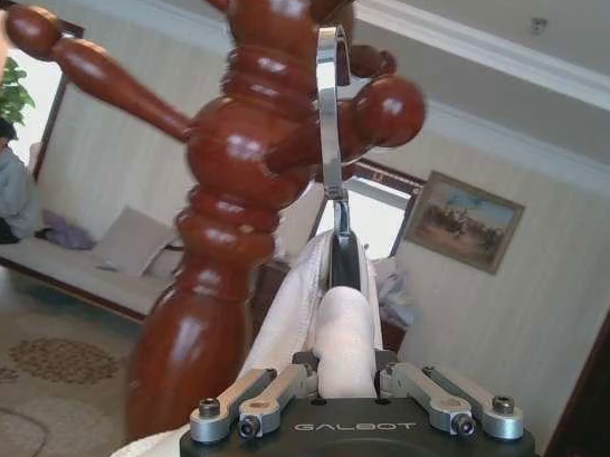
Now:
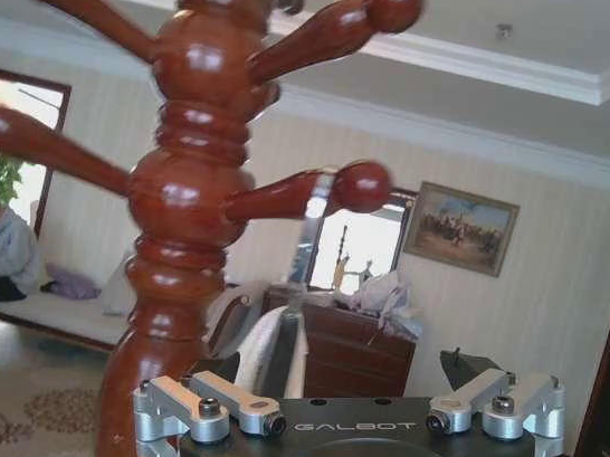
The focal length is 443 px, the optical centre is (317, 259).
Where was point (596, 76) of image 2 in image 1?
out of view
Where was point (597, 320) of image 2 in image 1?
[585, 328]
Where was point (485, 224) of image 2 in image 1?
[488, 220]
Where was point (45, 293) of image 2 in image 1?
[39, 239]
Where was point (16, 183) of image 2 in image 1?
[16, 123]
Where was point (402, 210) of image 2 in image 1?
[408, 197]
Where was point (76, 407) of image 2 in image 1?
[62, 356]
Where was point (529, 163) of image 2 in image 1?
[540, 165]
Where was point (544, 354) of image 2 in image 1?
[529, 356]
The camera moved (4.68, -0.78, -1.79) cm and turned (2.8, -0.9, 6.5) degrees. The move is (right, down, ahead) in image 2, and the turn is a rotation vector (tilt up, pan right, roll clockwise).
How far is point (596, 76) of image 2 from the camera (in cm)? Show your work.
In image 1: out of view, so can't triangulate
Estimated depth: about 244.4 cm
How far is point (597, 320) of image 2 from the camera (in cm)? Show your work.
In image 1: (585, 328)
Lens distortion: small
With the camera's turn undone = (585, 328) rotated by (-2.8, 0.9, -6.5) degrees = (604, 319)
Parallax in x = 604 - 597 = 7 px, too small to triangulate
Estimated depth: about 341.4 cm
